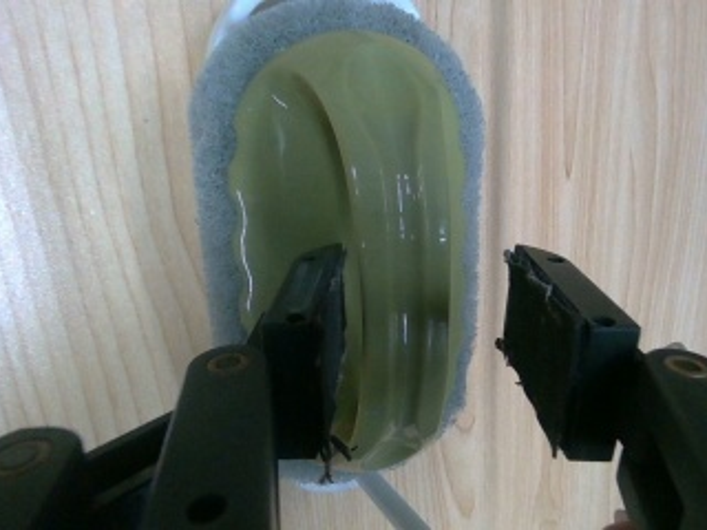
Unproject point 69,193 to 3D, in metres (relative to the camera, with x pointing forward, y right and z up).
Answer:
(0.136, -0.078, 0.020)

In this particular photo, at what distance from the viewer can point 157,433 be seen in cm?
6.7

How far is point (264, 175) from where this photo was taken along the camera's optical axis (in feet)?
0.343

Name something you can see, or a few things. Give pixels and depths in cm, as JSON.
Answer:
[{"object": "scrubber", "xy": [354, 144], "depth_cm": 9.0}]

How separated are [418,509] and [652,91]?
0.237 meters

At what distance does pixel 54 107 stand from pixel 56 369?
2.93 inches

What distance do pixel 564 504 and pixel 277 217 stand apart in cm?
27.5

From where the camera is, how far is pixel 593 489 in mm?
294

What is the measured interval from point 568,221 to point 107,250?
0.195 metres

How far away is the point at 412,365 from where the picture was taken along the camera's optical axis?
0.098 m

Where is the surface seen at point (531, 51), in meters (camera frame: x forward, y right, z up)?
(0.195, 0.074, 0.089)

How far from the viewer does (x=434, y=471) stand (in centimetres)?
22.5

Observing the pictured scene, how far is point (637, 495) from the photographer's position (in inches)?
2.59

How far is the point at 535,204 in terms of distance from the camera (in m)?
0.215

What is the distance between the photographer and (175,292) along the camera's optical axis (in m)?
0.154

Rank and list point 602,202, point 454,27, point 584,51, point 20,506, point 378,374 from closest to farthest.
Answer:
point 20,506 < point 378,374 < point 454,27 < point 584,51 < point 602,202

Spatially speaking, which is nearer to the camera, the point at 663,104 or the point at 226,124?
the point at 226,124

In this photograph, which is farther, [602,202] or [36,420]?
[602,202]
